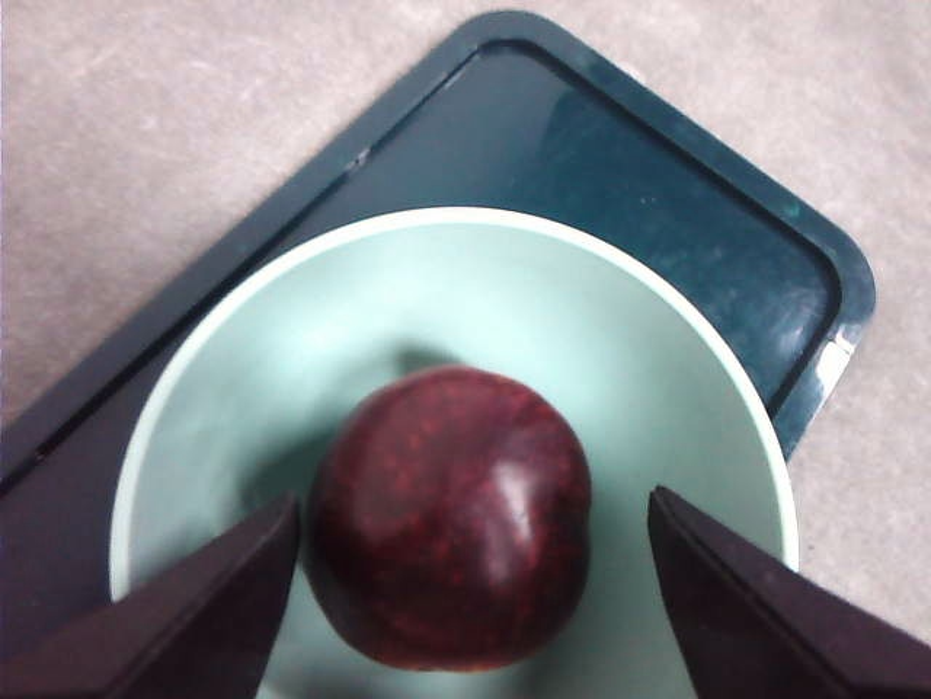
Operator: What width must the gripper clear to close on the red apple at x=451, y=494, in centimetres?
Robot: 5.3 centimetres
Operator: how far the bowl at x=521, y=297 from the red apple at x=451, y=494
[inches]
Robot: 2.3 inches
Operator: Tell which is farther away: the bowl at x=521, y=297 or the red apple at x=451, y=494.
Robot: the bowl
